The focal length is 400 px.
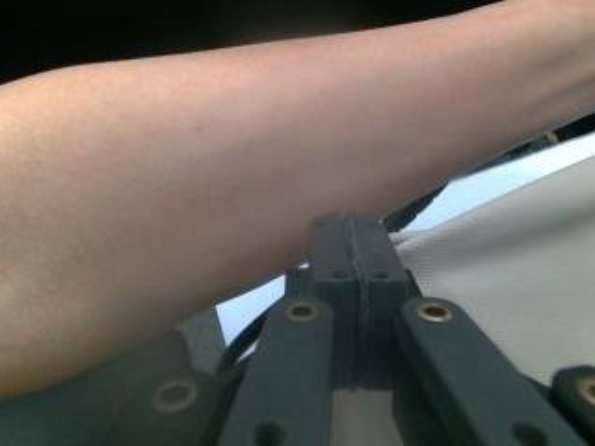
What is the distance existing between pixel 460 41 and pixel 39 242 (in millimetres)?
147

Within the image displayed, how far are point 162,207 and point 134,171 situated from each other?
15 millimetres

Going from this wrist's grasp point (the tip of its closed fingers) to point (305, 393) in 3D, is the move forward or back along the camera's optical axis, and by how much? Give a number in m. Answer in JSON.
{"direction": "back", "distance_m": 0.058}

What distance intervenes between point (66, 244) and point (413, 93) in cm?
11.7

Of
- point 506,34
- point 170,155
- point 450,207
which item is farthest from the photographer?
point 450,207

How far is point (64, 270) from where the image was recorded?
9.0cm

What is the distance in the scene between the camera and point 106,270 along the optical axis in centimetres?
9.9

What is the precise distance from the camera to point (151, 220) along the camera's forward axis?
0.110 m

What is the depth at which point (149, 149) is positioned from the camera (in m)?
0.102

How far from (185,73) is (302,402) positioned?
0.341ft

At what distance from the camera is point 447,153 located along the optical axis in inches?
6.04

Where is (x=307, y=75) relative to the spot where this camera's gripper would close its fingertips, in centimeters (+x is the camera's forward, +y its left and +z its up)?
(1.8, 0.8, 5.6)

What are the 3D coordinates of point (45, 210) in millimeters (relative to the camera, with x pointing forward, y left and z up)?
(91, 57, 3)

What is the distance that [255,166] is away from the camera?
0.123 metres

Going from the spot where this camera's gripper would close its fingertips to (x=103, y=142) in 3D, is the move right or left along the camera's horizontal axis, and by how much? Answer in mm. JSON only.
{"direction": "left", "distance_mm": 60}

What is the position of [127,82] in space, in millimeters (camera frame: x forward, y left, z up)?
(118, 50, 41)

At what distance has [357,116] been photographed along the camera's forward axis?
137 mm

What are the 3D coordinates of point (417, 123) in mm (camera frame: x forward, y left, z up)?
(144, -43, 36)

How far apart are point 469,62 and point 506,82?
19mm

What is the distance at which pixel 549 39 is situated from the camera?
151mm

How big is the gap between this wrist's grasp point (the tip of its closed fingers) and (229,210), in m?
0.036

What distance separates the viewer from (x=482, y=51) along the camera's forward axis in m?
0.146

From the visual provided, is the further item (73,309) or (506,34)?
(506,34)

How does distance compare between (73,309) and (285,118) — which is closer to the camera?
(73,309)

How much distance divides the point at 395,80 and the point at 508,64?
4.7cm

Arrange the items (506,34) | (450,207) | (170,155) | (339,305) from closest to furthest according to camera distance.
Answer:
(339,305) → (170,155) → (506,34) → (450,207)

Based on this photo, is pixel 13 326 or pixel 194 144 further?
pixel 194 144
